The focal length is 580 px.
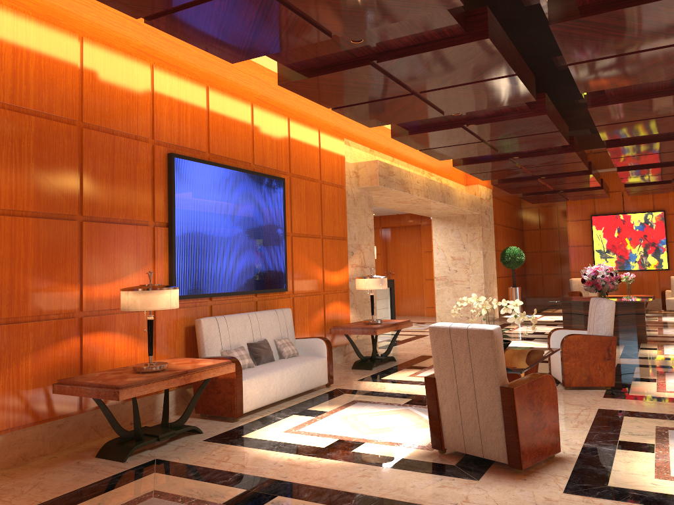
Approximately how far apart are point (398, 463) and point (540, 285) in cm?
1788

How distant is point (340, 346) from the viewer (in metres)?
8.73

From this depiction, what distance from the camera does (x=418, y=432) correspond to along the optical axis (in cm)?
485

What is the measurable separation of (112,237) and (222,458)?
7.05ft

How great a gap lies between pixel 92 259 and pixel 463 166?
7.70 m

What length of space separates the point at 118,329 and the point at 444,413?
290 centimetres

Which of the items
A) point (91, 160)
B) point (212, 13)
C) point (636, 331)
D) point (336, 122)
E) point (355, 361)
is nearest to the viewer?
point (212, 13)

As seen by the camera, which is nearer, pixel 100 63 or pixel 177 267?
pixel 100 63

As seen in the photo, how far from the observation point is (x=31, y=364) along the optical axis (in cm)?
442

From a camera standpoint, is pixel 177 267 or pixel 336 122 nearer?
pixel 177 267

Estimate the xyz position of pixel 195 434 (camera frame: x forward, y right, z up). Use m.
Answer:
(4.98, -1.21, -1.76)

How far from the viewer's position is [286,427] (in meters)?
5.15

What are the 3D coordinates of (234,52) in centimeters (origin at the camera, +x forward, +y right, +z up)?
(506, -89, 154)

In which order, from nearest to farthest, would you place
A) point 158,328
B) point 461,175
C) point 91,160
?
point 91,160 < point 158,328 < point 461,175

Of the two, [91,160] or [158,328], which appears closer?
[91,160]

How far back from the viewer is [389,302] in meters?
14.2

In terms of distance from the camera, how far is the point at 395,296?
17.6m

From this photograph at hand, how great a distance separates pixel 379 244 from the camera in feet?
57.7

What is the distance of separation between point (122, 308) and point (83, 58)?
2188 mm

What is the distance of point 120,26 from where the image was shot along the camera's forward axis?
541 centimetres

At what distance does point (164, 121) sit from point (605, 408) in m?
5.05

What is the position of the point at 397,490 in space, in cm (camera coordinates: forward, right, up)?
(357, 37, -160)

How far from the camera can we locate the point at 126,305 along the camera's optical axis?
4533 mm
